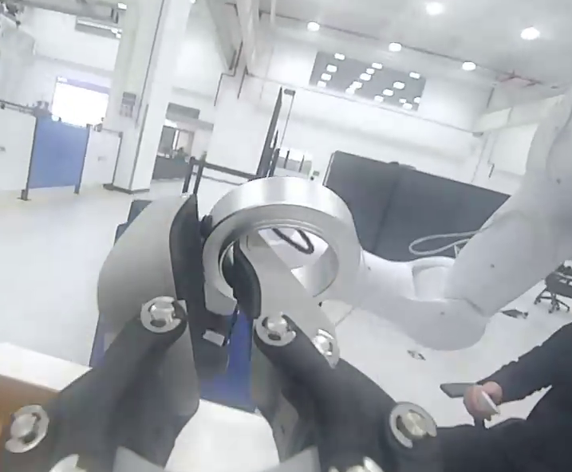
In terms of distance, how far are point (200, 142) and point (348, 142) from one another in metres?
3.00

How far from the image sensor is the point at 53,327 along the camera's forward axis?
193.8cm

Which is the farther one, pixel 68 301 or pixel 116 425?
pixel 68 301

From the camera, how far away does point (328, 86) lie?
8.12 meters

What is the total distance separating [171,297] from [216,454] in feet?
1.91

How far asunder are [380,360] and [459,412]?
606 mm

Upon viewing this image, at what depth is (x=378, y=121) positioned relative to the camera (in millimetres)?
8108

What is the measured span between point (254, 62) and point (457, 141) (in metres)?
4.50

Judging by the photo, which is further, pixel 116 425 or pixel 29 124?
pixel 29 124

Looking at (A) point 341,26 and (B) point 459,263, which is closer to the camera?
(B) point 459,263

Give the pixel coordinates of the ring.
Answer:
(289, 237)

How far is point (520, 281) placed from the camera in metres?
0.49

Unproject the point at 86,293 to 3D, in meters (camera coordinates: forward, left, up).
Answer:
(2.450, 1.363, -0.401)

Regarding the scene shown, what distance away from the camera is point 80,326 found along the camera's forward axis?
6.699ft

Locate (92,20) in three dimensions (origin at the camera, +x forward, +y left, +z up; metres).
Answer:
(6.196, 3.393, 3.840)

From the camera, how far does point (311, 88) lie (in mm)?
7939

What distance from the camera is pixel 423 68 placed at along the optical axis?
8340 mm

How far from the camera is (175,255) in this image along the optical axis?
0.349 feet
